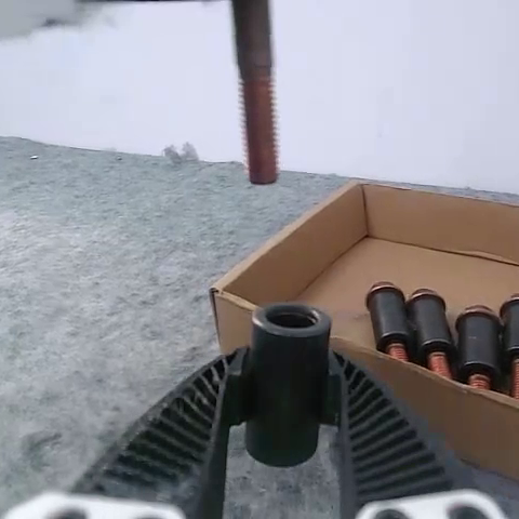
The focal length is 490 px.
> the sleeve, width
Answer in millimetres. Roughly is fine. Just the number.
19
> How long is the sleeve in actual size? Answer in millimetres. Roughly is fine. Just the number.
40
> Does the bolt or the cardboard box sit farther from the camera?
cardboard box
